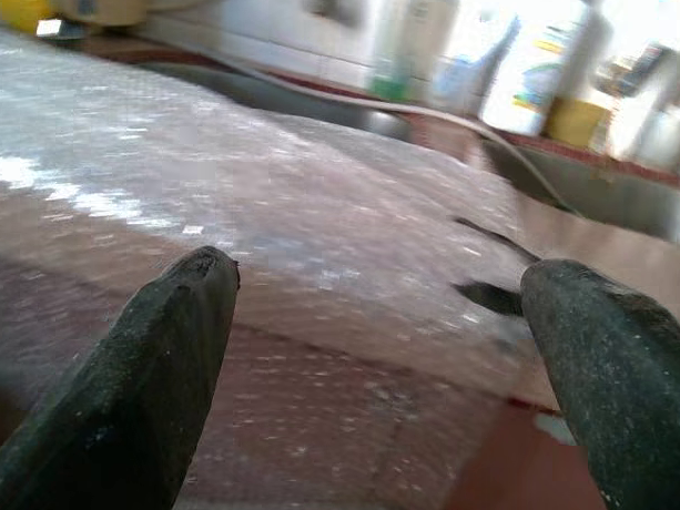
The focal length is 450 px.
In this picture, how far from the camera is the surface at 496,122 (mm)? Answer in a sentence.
In camera coordinates, the surface at 496,122 has a depth of 687 mm.
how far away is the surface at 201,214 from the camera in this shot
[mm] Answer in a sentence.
Relative to the camera, the surface at 201,214 sits at a depth of 242 mm.
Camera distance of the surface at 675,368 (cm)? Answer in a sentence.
From the lens, the surface at 675,368 is about 6.1 cm away.
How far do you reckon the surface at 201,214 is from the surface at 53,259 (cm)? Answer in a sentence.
A straight line from the surface at 201,214 to the surface at 53,259 would be 10.5 cm long.
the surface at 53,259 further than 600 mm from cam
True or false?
false
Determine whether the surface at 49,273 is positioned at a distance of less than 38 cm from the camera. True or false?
true
